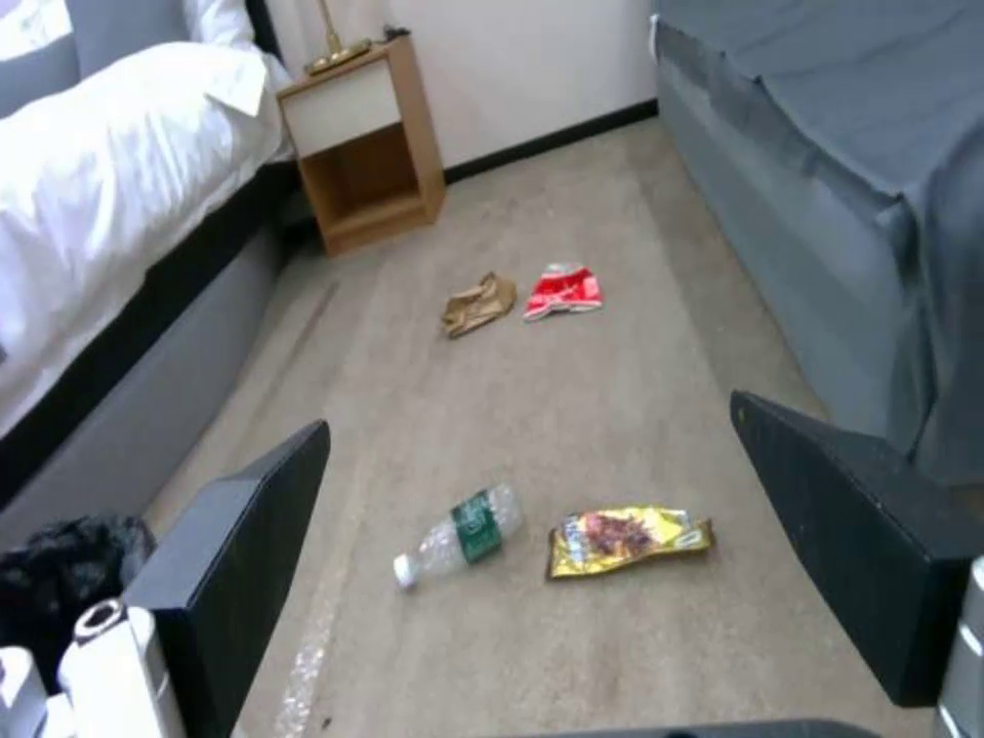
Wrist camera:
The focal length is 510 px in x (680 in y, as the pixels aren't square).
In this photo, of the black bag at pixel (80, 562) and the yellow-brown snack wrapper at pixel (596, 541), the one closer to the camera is the black bag.
